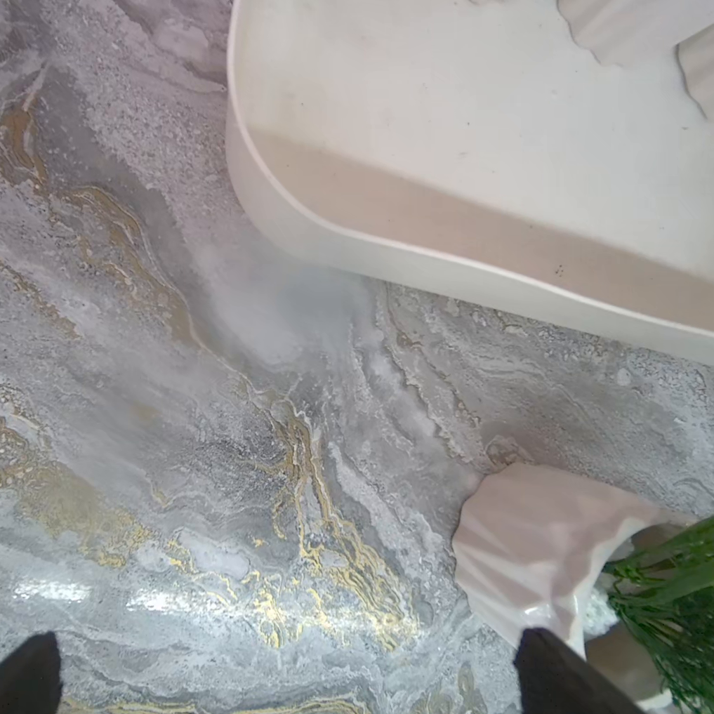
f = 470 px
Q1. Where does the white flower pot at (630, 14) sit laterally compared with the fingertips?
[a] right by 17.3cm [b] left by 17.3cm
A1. a

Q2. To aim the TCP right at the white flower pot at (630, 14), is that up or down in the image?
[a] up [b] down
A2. a

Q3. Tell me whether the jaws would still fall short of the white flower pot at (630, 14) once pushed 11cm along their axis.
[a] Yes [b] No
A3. a

